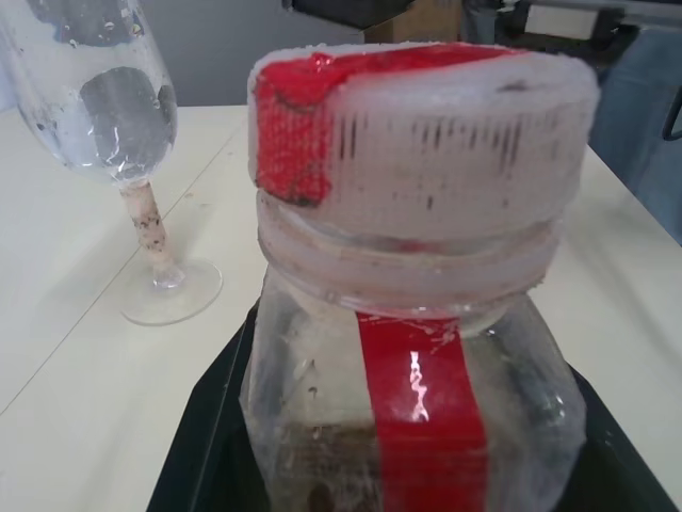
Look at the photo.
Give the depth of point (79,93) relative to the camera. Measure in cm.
Approximately 19.2 centimeters.
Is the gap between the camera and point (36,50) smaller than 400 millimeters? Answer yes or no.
Yes
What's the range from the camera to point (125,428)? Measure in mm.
It's 208 millimeters away.
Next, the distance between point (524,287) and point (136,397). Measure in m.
Around 0.222 meters, point to point.
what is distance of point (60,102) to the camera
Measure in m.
I'd say 0.193 meters.
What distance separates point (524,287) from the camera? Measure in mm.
That's 63 millimeters.
